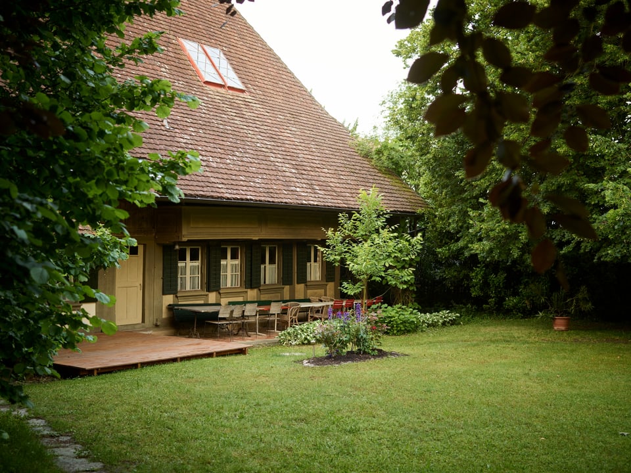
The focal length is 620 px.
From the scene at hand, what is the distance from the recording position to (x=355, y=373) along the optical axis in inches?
392

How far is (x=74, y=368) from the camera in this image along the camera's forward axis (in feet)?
32.3

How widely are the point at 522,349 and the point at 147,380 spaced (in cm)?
782

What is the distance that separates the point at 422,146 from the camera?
18297 millimetres

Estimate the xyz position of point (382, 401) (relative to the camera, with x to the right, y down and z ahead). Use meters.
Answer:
(0.87, 2.13, 7.99)

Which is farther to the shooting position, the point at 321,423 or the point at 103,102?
the point at 321,423

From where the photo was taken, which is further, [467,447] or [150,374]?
[150,374]

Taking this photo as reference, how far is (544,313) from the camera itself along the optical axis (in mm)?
18172

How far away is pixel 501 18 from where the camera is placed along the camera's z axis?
1628 millimetres

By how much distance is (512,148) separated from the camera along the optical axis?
1.48m

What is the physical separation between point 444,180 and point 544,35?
605 centimetres

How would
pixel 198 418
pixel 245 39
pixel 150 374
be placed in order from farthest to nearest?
pixel 245 39 → pixel 150 374 → pixel 198 418

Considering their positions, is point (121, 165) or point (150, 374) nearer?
point (121, 165)

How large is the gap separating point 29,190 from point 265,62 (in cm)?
1805

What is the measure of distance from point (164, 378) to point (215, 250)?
19.6 ft

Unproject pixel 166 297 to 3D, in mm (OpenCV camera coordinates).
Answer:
(-3482, 1438, 14438)

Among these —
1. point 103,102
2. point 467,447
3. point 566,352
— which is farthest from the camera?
point 566,352

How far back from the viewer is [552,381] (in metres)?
9.52

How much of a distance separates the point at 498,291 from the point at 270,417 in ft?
45.2

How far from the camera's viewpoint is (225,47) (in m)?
18.7

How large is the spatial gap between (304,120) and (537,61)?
7.88m

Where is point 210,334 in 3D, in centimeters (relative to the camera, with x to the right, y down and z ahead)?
(-254, 235, 1484)

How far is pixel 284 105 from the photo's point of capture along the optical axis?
19078 mm
